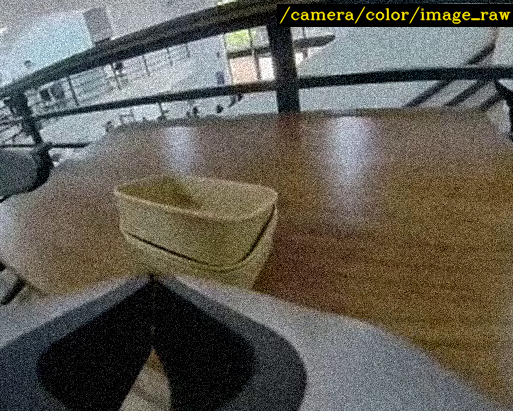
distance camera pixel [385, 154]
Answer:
45.2 cm
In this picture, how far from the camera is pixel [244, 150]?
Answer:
52.4 cm
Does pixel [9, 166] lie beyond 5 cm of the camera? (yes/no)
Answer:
Yes
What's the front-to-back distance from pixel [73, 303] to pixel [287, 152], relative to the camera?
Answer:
42.8 cm
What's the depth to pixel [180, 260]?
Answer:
24.7 cm
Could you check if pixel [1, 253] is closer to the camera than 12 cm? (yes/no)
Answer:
No
